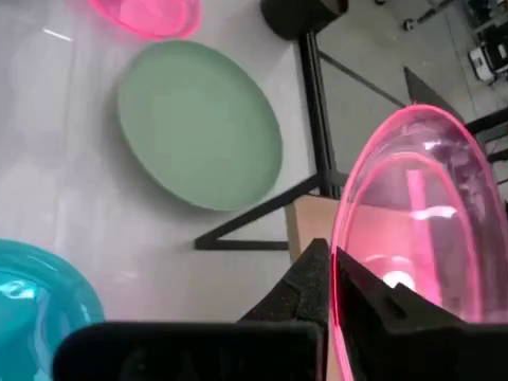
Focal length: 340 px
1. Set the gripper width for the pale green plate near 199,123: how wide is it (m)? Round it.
0.20
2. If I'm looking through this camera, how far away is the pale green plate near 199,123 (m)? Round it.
0.39
